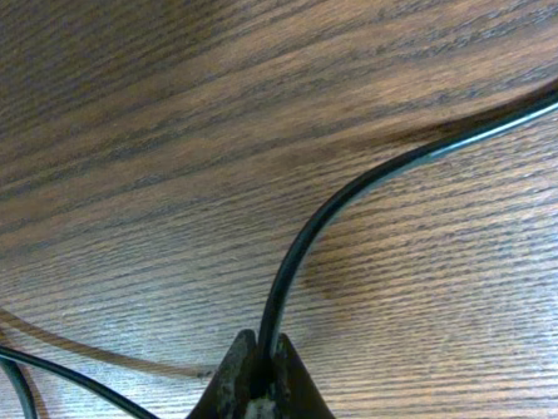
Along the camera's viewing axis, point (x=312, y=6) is 9 cm out.
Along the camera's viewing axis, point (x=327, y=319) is 11 cm out.
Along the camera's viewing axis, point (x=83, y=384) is 14 cm out.
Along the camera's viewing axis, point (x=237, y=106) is 10 cm out.
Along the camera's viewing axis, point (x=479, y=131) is 9 cm out.
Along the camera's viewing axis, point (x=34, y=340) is 15 cm out.
